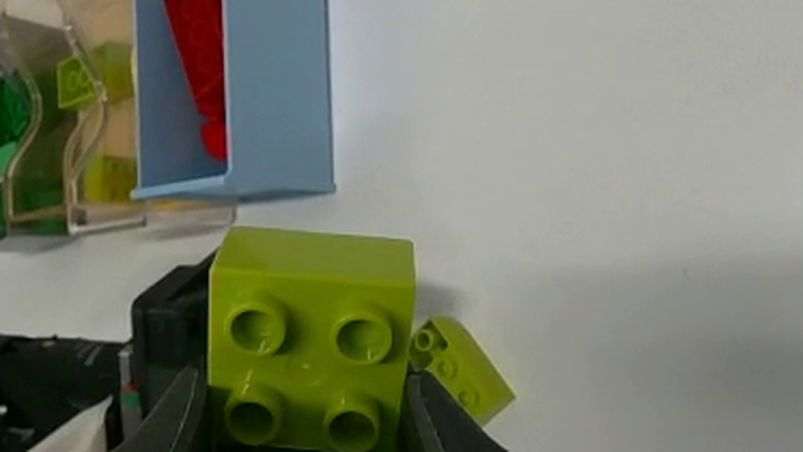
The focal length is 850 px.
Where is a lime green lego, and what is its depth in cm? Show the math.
Position in the image: (313, 311)
Edges: (209, 372), (403, 387)
Span in pixels = sqrt((403 - 209)^2 + (387 - 372)^2) = 195 px
Real span: about 3.0 cm
Depth = focal length * real span / span in pixels = 850 * 3.0 / 195 = 13.1 cm
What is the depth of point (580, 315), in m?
0.345
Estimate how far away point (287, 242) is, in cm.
14.1
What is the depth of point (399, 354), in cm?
13.1
